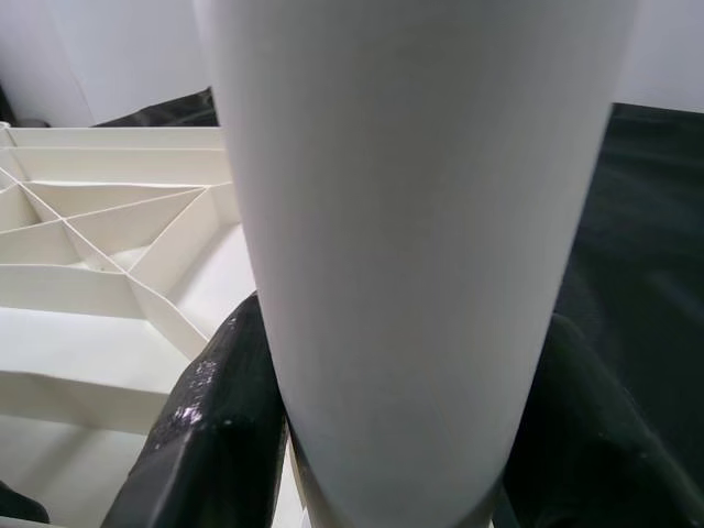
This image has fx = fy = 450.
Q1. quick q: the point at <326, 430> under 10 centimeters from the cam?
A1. yep

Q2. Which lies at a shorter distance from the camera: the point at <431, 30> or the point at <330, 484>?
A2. the point at <431, 30>

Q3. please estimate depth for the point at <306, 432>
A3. ~6.1 centimeters

